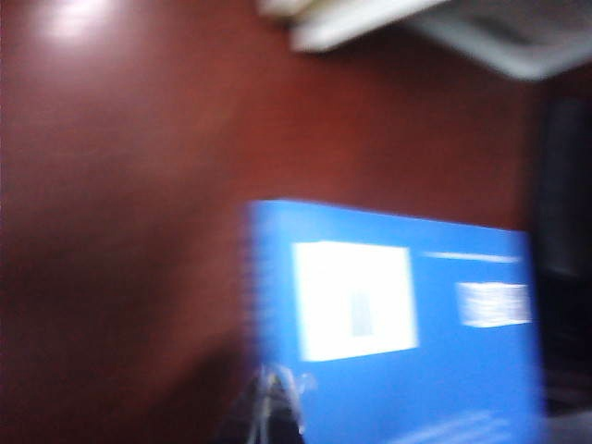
Query: In this picture, how far from the camera is point (261, 231)? Use centimetres. Just the number.
Result: 15.2
Query: between point (177, 111) and point (43, 181) which is further from camera
Result: point (177, 111)
Query: How far away from the viewer does point (147, 284) sit? Use centimetres. Just the number.
Result: 12.7
Query: Can you tell if point (442, 152) is closer to the camera than point (130, 170)? Return a boolean.
Result: false
Query: If I'm looking through this camera, how far away is point (43, 138)? Use centimetres. Just the number.
Result: 11.6
Query: Point (130, 170) and point (147, 284): distance? Use centimetres. Just the number.
Result: 3.5
